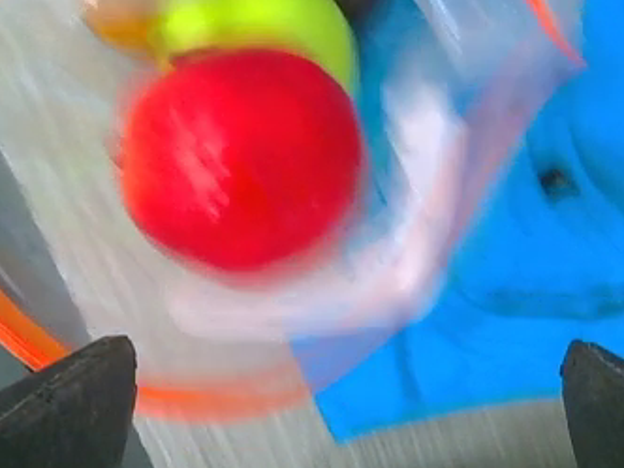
To get my fingers lined up with the red fruit @ [241, 158], which way and how far do I move sideways, in millimetres? Reply in plain English.
The sideways correction needed to align the end effector with the red fruit @ [241, 158] is 30 mm left.
How much further along its pointing direction must the tool tip go to reach the level of the red fruit @ [241, 158], in millimetres? Reply in plain English.
Projected onto the approach axis, the distance from the fingertips to the red fruit @ [241, 158] comes to 72 mm.
